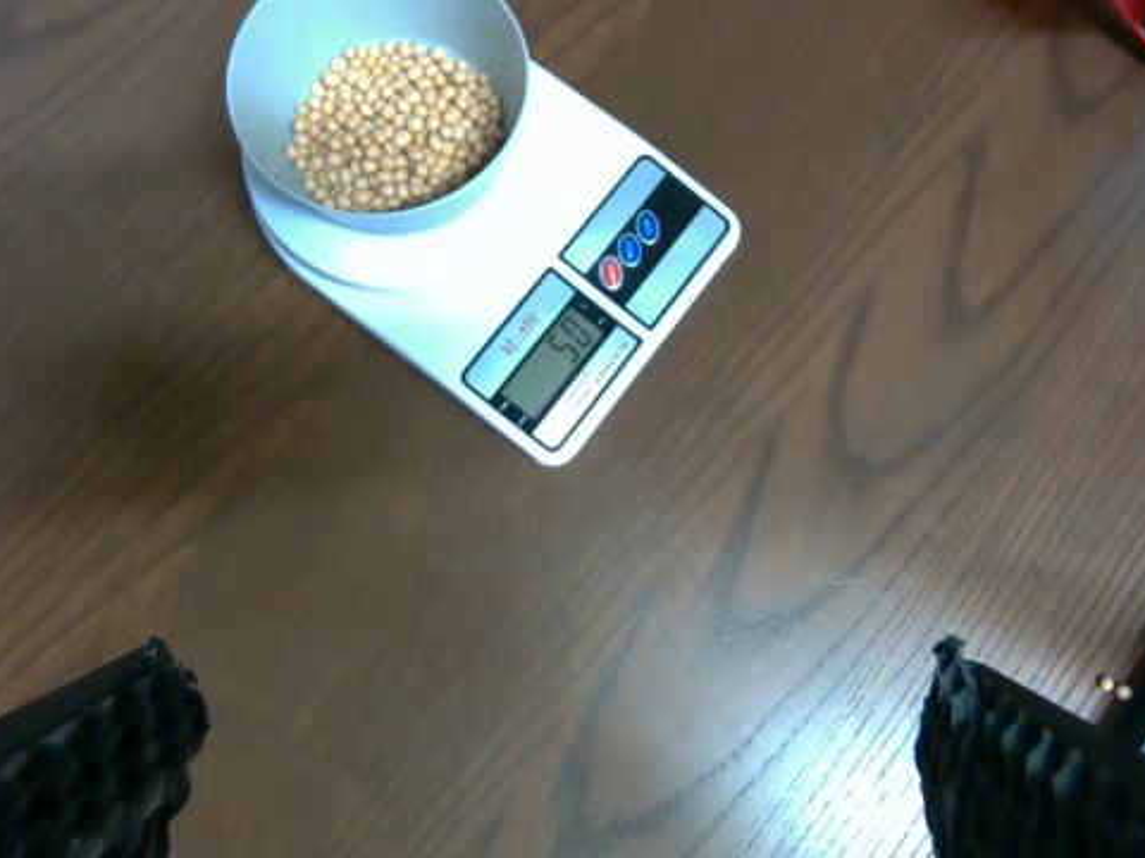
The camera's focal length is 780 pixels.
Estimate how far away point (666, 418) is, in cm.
37.2
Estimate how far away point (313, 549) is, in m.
0.356
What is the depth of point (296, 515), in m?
0.358
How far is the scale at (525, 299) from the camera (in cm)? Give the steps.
Real span ≈ 15.3 cm
Opposite edges: (383, 342), (576, 93)
Apparent span = sqrt((576 - 383)^2 + (342 - 93)^2) = 315 px
Depth = focal length * real span / apparent span = 780 * 15.3 / 315 = 37.9 cm
